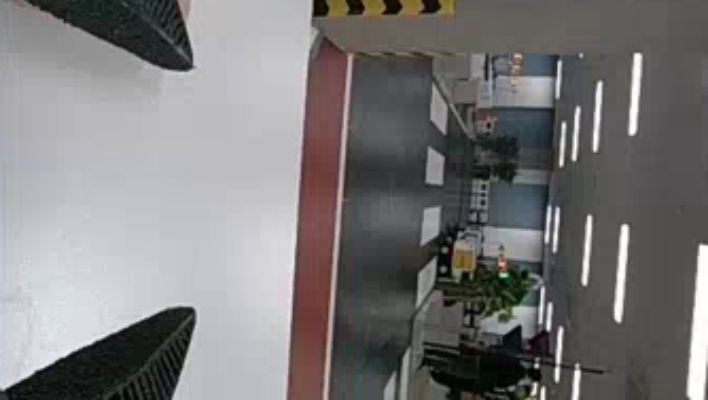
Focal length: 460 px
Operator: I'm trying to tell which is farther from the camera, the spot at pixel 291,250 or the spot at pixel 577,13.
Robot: the spot at pixel 577,13
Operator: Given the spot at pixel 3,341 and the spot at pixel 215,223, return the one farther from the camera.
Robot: the spot at pixel 215,223
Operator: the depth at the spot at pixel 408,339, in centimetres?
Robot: 611.9 cm
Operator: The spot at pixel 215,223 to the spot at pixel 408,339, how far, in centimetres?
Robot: 599.6 cm
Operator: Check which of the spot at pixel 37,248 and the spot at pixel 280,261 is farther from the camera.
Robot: the spot at pixel 280,261
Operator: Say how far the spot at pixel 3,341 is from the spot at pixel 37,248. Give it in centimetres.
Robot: 5.6 cm
